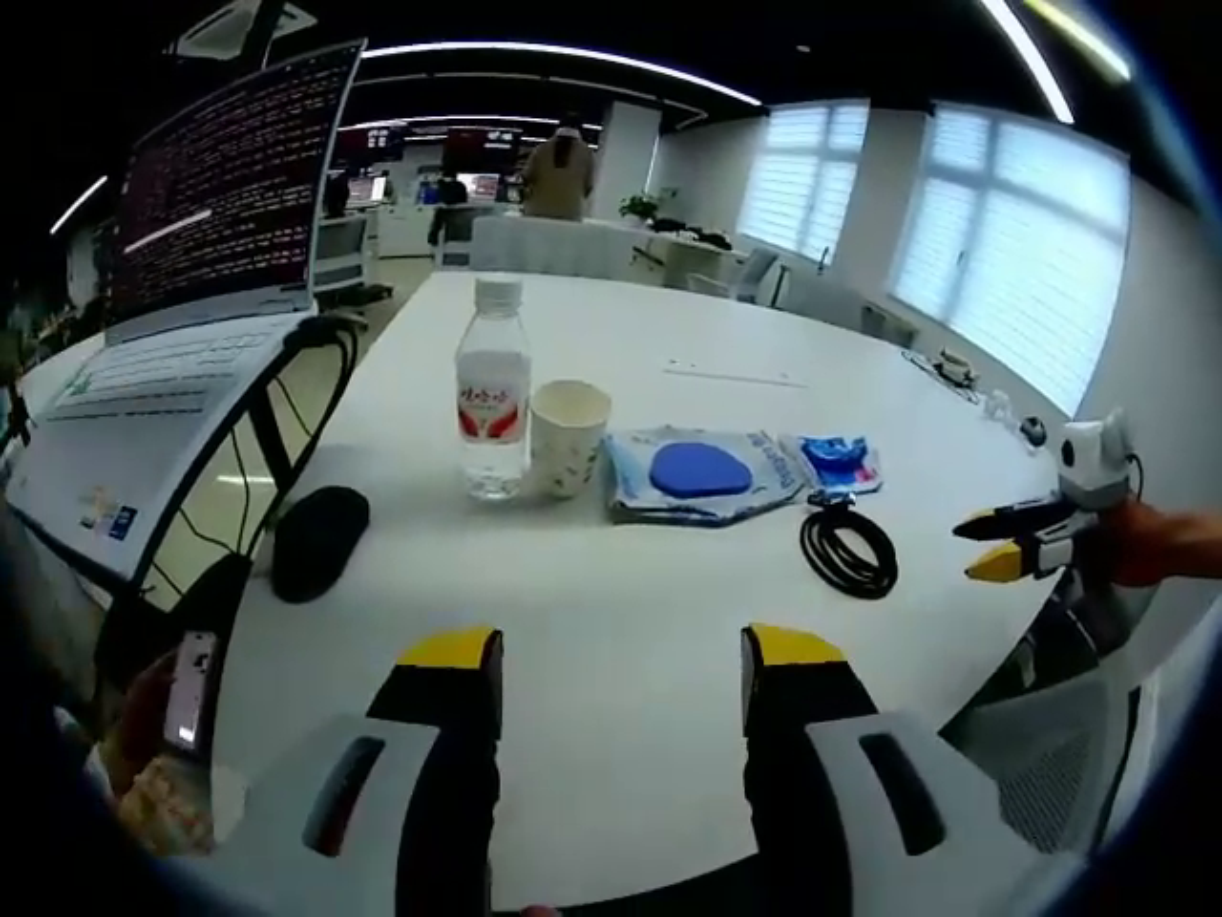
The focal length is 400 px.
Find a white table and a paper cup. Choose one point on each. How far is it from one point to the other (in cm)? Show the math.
White table: pixel (629, 631), depth ≈ 24.5 cm
Paper cup: pixel (566, 436), depth ≈ 28.8 cm
Difference in the image plane ≈ 13.6 cm
Depth difference = 28.8 − 24.5 = 4.3 cm
Straight-line distance = √(difference in the image plane² + depth difference²) = √(13.6² + 4.3²) = 14.3 cm
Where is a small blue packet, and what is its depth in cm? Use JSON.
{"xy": [835, 459], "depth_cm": 43.6}
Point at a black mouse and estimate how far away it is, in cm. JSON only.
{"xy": [316, 543], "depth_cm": 21.5}
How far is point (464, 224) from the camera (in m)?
2.157
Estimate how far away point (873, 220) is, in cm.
228.8
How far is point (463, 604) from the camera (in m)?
0.235
